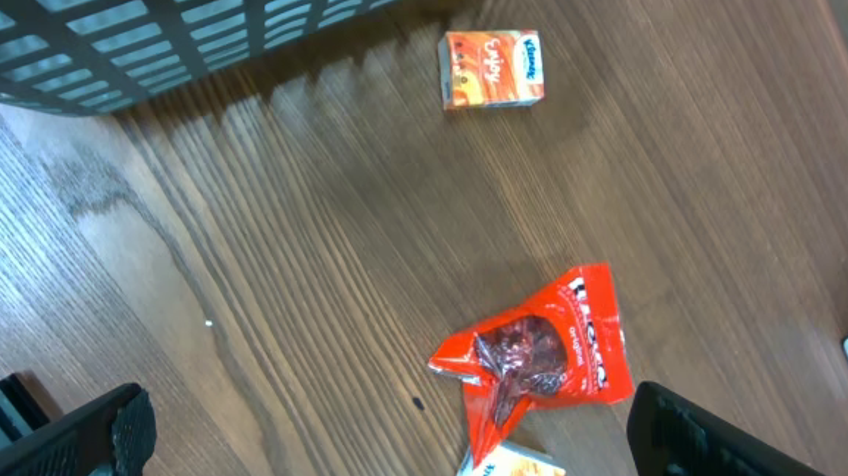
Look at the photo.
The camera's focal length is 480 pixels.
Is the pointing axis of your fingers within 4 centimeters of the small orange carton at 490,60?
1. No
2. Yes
1
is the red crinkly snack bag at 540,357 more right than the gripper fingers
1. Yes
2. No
1
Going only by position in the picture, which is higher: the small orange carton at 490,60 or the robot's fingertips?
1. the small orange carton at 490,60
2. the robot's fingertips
1
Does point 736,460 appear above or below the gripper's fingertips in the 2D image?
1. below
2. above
1
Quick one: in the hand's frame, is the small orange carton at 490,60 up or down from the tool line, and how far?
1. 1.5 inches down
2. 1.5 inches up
2
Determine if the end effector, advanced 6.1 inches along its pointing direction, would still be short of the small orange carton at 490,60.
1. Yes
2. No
1
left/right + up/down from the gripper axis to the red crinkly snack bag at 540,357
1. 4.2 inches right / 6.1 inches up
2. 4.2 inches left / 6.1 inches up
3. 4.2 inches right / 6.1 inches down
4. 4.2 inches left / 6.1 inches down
3
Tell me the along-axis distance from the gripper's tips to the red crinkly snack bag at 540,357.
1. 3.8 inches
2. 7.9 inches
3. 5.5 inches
2
